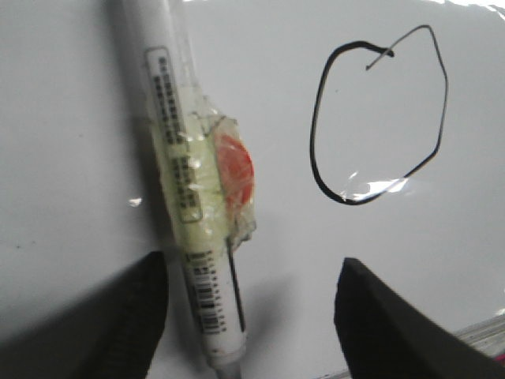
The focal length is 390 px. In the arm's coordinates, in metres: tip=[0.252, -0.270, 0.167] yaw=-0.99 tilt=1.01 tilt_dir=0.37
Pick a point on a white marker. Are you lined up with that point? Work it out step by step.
White marker: at (197, 213)
Going straight down, the gripper lands at: (243, 291)
Offset right in the picture ≈ -0.021 m
Offset up in the picture ≈ 0.011 m
Picture right, in the arm's axes = (cos(yaw), sin(yaw)) = (cos(-0.99), sin(-0.99)) = (0.549, -0.836)
Picture up, in the arm's axes = (-sin(yaw), cos(yaw)) = (0.836, 0.549)
Move = offset right × picture right + offset up × picture up = -0.021 × (0.549, -0.836) + 0.011 × (0.836, 0.549) = (-0.002, 0.024) m
New position = tip + move = (0.252, -0.270) + (-0.002, 0.024) = (0.250, -0.246) m
Length of the move = √((-0.002)² + 0.024²) = 0.024 m
Lined up (within 0.02 m)? 0.024 ≥ 0.02, so no
